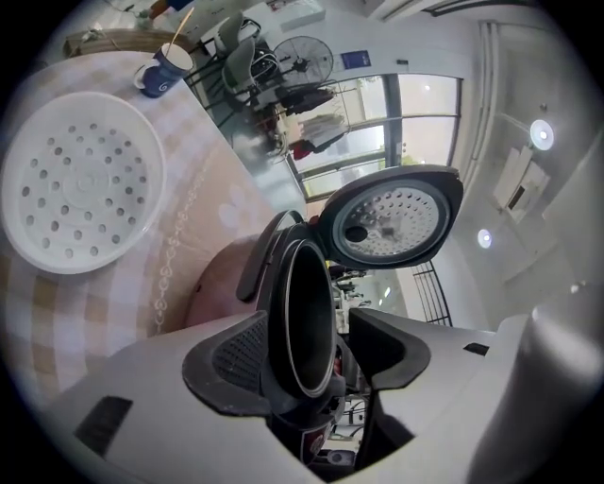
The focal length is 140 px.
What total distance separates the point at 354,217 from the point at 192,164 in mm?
333

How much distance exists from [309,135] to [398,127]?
2.001 meters

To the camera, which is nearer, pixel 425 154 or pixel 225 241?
pixel 225 241

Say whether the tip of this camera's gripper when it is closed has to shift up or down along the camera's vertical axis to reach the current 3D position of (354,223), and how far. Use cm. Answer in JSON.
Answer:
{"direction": "up", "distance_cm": 8.6}

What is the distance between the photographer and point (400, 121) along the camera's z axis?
2.153m

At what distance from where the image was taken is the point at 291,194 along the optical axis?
3.058 m

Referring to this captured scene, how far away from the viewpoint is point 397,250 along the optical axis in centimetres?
30.0

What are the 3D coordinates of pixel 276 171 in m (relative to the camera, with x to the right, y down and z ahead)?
(-0.570, -1.282, 2.457)

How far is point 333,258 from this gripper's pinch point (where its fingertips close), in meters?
0.229

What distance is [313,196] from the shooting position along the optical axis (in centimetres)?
395.0

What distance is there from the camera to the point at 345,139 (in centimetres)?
266.9

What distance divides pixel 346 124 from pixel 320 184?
1613 millimetres

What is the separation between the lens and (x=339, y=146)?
9.248 ft

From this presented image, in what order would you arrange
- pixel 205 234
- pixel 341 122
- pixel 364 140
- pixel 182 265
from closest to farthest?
1. pixel 182 265
2. pixel 205 234
3. pixel 341 122
4. pixel 364 140

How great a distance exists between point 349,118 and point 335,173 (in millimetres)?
1324

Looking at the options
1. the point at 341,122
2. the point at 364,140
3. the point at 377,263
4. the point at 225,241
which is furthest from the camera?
the point at 364,140

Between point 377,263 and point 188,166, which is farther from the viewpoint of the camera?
point 377,263

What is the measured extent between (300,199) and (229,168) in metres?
3.421

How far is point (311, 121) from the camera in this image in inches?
85.56

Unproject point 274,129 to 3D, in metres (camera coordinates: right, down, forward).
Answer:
(-0.571, -1.948, 2.086)

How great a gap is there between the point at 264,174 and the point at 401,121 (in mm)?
3029

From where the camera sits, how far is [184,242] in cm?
19.8

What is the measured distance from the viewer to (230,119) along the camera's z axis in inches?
51.94

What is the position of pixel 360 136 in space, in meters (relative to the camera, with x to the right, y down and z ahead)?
(1.161, -2.256, 2.584)

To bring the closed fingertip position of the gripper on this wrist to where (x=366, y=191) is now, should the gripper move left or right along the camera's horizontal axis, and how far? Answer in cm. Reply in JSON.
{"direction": "right", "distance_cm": 7.9}

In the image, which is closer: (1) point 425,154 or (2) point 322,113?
(2) point 322,113

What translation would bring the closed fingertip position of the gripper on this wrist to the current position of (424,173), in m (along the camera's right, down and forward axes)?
(0.150, -0.145, 0.041)
